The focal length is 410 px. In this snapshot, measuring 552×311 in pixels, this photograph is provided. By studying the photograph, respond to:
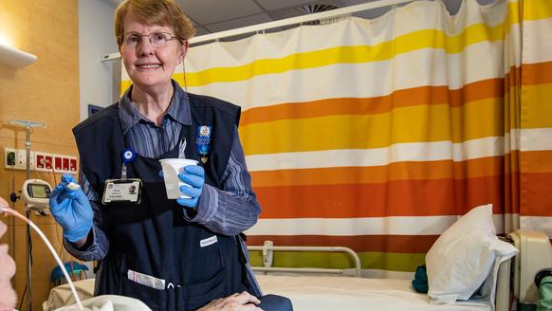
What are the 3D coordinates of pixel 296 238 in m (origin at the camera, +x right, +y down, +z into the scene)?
(0.15, 0.59, 2.90)

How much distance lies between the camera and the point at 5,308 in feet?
1.87

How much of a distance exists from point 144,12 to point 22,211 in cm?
213

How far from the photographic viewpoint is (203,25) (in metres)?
4.06

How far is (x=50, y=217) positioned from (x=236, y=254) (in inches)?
90.7

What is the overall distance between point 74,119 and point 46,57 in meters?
0.50

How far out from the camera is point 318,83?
2.88 m

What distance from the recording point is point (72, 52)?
10.9ft

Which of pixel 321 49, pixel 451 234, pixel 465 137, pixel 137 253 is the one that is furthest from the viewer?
pixel 321 49

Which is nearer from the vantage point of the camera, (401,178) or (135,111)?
(135,111)

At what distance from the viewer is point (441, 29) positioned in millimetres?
2538

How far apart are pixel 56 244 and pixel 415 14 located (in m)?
3.06

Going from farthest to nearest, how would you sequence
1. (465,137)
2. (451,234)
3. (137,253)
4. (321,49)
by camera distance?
(321,49), (465,137), (451,234), (137,253)

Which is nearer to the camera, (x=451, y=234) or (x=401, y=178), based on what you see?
(x=451, y=234)

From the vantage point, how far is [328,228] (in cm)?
279

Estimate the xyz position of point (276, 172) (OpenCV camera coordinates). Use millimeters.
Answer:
(5, 121, 2971)

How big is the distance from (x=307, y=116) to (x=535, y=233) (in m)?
1.56

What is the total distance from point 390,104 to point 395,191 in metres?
0.57

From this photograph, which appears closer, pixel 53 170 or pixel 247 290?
pixel 247 290

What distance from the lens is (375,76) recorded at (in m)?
2.74

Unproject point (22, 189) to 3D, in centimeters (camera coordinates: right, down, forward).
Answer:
(-161, 21, 262)

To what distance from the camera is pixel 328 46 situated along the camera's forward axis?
2871 millimetres

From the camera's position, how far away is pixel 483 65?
7.87 ft
